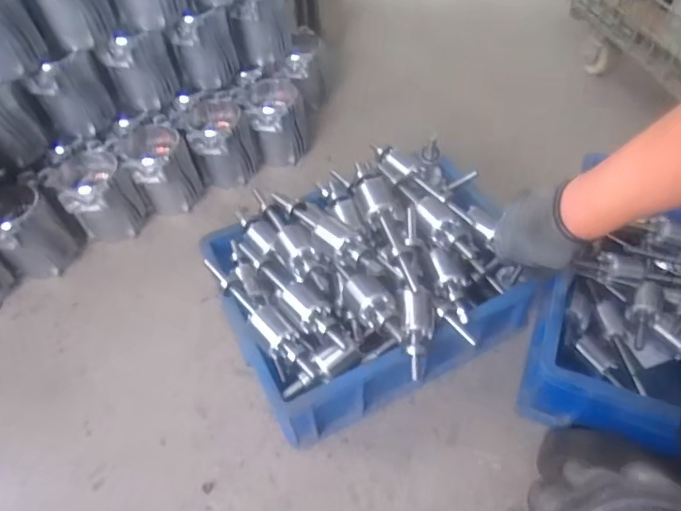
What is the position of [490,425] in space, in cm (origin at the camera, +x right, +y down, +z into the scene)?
(20.4, 23.1, 68.6)

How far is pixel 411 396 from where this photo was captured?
0.701 meters

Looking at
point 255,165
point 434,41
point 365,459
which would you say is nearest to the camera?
point 365,459

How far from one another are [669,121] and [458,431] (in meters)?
0.451

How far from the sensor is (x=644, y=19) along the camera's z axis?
0.896 m

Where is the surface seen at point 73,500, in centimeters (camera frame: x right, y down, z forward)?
(-34.2, 31.4, 64.9)

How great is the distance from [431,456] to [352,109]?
0.739 meters

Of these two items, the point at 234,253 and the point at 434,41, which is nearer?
the point at 234,253

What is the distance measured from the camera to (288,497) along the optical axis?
639 mm

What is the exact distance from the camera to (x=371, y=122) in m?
1.117

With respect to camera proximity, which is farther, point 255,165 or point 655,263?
point 255,165

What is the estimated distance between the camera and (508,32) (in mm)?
1338

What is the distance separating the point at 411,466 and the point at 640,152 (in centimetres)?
45.5

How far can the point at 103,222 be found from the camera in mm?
851

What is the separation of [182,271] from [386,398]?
40.7 centimetres

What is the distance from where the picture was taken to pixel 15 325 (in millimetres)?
797

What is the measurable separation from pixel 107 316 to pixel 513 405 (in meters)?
0.630

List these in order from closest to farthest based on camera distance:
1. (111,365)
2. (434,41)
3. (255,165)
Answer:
1. (111,365)
2. (255,165)
3. (434,41)

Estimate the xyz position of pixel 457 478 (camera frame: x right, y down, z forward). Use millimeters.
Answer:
(150, 286, 648)

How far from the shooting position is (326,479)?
648 millimetres

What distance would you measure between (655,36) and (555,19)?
19.19 inches

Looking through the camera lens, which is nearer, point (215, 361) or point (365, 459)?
point (365, 459)

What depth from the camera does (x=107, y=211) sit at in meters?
0.823
